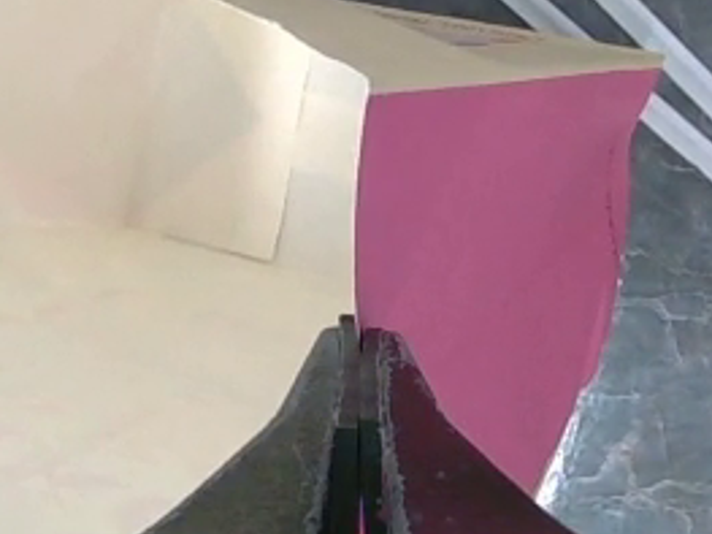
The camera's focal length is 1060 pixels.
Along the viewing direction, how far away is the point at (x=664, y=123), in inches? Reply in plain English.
From the lens, the point at (x=664, y=123) is about 16.5in away.

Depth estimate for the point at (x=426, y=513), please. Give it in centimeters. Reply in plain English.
The range from the camera to the point at (x=426, y=513) is 8.4cm.

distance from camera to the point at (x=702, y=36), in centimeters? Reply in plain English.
The point at (x=702, y=36) has a depth from the camera of 41.4cm.

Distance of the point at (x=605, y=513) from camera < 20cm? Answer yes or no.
No

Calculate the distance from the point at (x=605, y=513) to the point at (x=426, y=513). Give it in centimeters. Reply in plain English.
Measured point to point, the point at (x=605, y=513) and the point at (x=426, y=513) are 37.8cm apart.

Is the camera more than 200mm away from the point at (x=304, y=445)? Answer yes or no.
No

